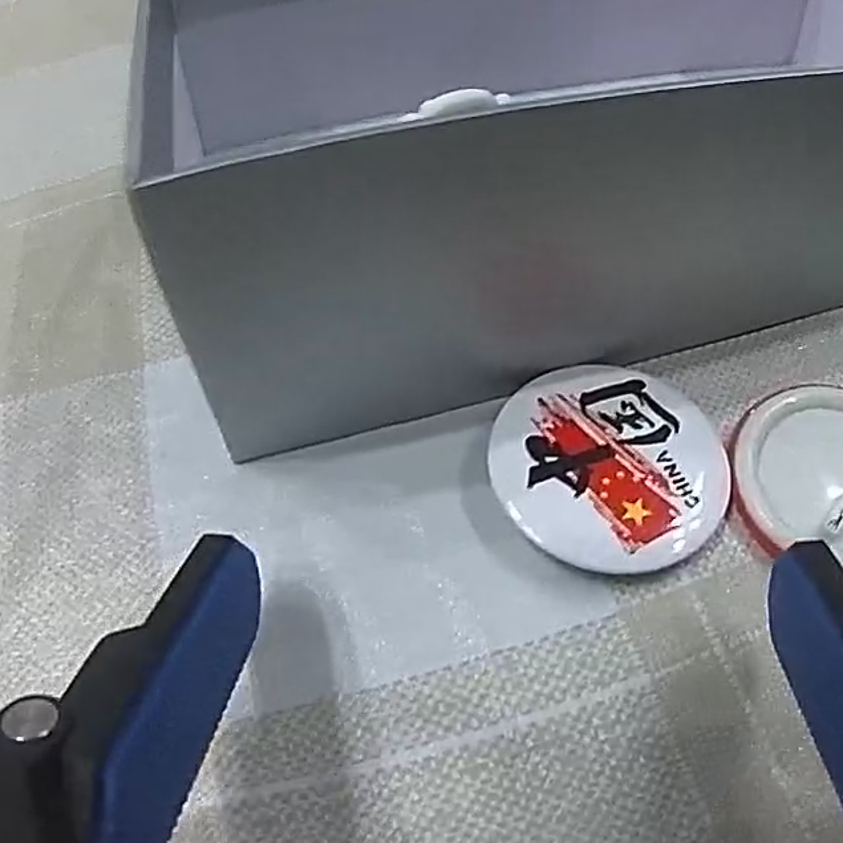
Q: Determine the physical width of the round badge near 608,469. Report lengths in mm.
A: approximately 42 mm
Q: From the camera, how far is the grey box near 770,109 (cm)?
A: approximately 11.8 cm
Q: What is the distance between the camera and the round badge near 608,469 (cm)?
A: approximately 13.6 cm
